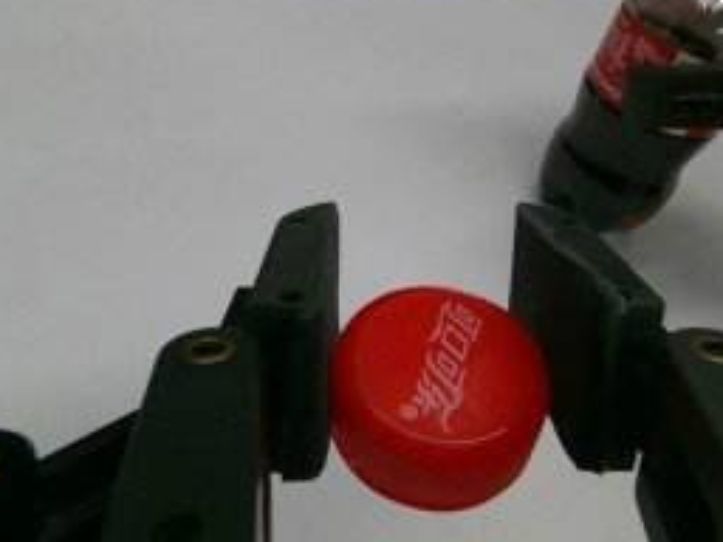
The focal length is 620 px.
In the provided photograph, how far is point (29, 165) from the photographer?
25.0 centimetres

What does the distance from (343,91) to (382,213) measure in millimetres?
87

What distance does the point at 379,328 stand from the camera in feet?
0.288

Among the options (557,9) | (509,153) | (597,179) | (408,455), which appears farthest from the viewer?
(557,9)

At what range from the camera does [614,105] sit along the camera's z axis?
251 millimetres

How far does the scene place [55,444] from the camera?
0.618 ft

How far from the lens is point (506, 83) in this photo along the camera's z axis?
0.372 metres

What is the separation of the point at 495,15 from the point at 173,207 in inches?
11.28

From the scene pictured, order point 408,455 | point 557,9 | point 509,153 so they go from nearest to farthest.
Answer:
point 408,455 < point 509,153 < point 557,9

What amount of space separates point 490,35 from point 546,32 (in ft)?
0.167

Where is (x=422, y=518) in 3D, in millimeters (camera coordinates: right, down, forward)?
(20, 80, 200)

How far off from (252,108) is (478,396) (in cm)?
25.1

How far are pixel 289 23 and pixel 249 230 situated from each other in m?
0.161

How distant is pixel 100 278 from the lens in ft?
0.743

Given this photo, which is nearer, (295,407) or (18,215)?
(295,407)

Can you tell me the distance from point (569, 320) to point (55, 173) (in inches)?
8.99

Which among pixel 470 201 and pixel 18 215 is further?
pixel 470 201

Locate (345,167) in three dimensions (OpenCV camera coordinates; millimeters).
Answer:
(-7, -49, 293)

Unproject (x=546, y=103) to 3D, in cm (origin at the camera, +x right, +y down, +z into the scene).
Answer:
(11.4, -10.3, 37.0)

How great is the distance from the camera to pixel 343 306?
243mm

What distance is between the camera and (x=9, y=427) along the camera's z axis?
18.9 centimetres

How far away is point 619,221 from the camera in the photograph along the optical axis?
28.4 cm

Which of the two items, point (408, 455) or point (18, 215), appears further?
point (18, 215)
